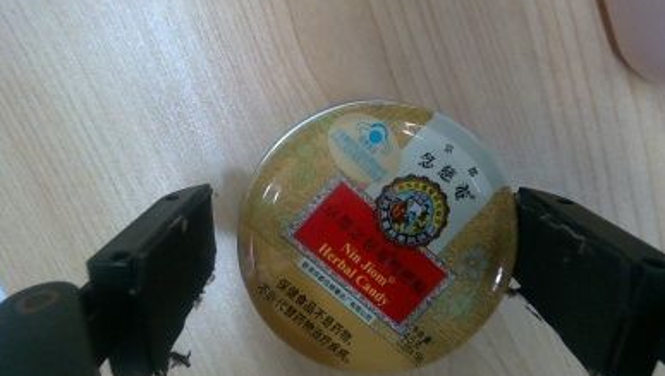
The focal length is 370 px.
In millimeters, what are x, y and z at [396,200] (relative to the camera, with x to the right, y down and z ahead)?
(16, 3, 92)

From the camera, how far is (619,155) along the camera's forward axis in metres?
0.116

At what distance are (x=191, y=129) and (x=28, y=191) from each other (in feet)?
0.173

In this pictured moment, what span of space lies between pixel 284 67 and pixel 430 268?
0.223 ft

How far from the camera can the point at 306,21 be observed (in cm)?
10.5

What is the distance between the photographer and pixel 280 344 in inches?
4.72

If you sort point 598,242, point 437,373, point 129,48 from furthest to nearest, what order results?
point 437,373
point 129,48
point 598,242

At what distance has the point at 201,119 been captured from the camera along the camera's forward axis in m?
0.108

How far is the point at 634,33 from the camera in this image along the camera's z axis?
0.099 m

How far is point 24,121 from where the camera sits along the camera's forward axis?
10.5 cm

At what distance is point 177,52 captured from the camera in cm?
10.4

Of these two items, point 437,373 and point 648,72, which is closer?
point 648,72

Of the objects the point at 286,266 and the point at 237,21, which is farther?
the point at 237,21

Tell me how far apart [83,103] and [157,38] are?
0.094 feet

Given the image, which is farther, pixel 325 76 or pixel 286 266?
pixel 325 76

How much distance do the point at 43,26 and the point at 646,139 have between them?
179mm

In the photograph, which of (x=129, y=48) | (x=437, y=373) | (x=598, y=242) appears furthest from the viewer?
(x=437, y=373)

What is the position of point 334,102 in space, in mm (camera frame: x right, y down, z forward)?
(0, -25, 109)

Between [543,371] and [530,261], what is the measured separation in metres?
0.066

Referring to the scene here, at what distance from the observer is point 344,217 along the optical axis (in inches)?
3.59

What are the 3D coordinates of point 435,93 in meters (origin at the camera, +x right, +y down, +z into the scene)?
(0.030, -0.028, 0.110)

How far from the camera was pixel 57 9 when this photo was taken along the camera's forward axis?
0.331 feet

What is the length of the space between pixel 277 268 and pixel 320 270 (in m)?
0.011
